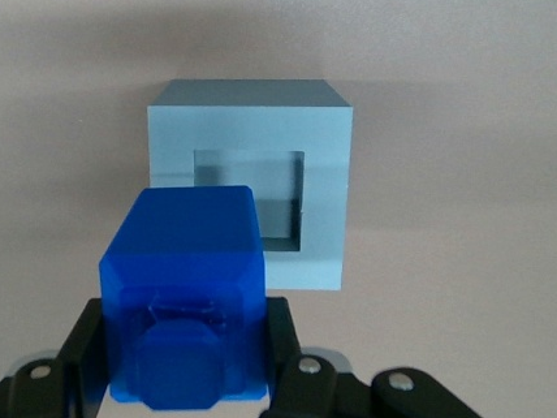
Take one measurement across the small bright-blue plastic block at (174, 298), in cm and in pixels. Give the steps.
True size ≈ 4.4 cm
Edge pixels: (101, 302), (264, 294)
Apparent size = √((264 - 101)² + (302 - 294)²) = 163 px
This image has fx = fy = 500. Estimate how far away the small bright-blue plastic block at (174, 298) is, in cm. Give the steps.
Distance from the camera = focal length × true size / apparent size = 500 × 4.4 / 163 = 13.5 cm
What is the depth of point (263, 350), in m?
0.14
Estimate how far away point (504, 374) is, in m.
0.34
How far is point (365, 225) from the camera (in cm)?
31.7
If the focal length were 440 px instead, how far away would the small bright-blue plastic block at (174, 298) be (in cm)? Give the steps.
Distance from the camera = focal length × true size / apparent size = 440 × 4.4 / 163 = 11.9 cm
